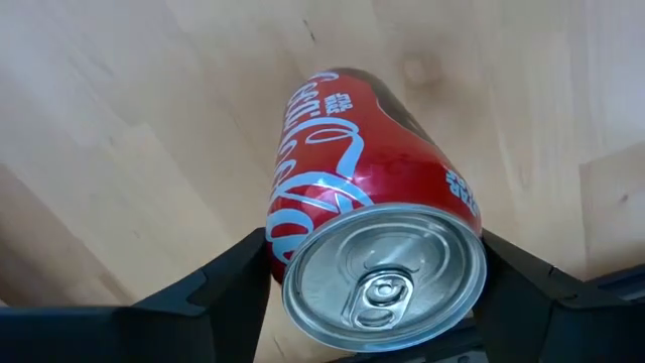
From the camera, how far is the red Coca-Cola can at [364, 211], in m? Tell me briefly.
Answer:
Its depth is about 0.075 m.
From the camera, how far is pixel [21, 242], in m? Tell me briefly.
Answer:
Its depth is about 0.223 m.
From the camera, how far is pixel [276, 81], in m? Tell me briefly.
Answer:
Its depth is about 0.181 m.
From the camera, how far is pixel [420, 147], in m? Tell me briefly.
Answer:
Its depth is about 0.085 m.
